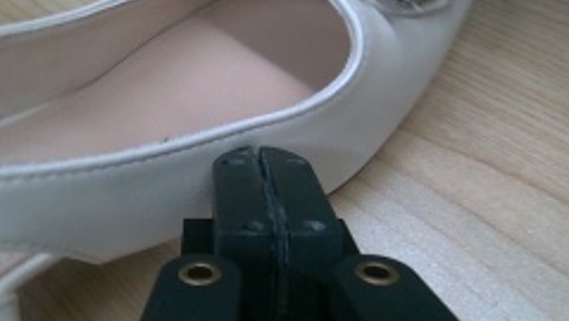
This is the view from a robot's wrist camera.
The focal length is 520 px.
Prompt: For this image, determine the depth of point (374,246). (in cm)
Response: 13.3 cm.

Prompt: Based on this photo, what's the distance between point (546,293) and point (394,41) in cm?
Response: 6.6 cm.

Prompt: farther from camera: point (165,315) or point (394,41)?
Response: Point (394,41).

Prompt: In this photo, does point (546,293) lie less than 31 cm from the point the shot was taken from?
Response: Yes.

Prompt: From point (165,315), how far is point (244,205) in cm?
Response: 2.5 cm.

